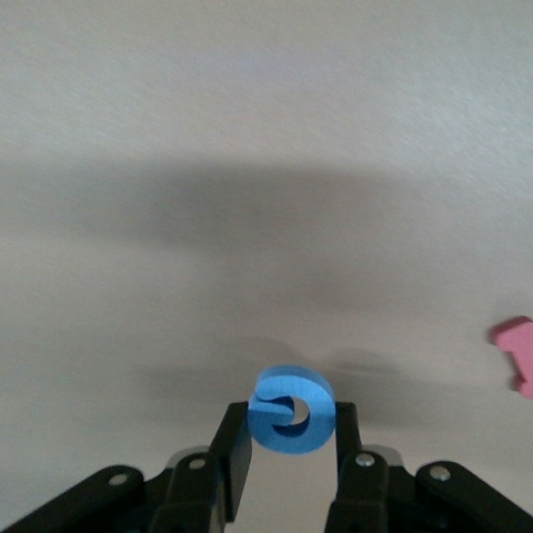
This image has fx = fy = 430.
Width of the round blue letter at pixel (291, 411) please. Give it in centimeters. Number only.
3.0
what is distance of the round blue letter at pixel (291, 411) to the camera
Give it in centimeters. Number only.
14.5
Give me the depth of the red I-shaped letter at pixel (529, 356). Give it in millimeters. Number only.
166
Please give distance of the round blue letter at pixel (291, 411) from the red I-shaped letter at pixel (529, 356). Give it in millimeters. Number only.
94
